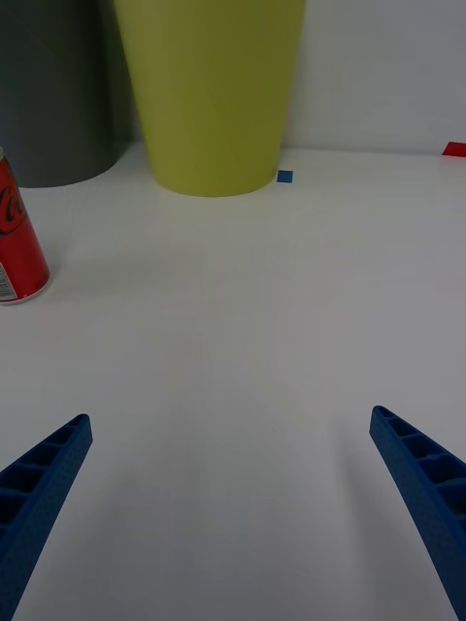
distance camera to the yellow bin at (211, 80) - 342mm
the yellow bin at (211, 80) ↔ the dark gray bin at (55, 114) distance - 177mm
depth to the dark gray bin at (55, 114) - 400mm
